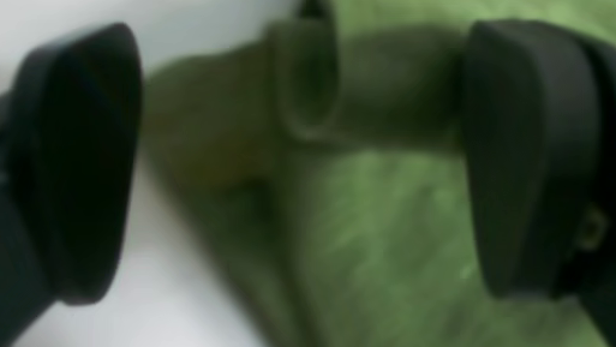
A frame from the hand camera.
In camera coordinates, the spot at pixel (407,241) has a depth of 13.7 centimetres.
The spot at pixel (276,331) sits 14.8 centimetres from the camera.
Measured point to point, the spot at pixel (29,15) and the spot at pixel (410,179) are 9.4 centimetres apart.
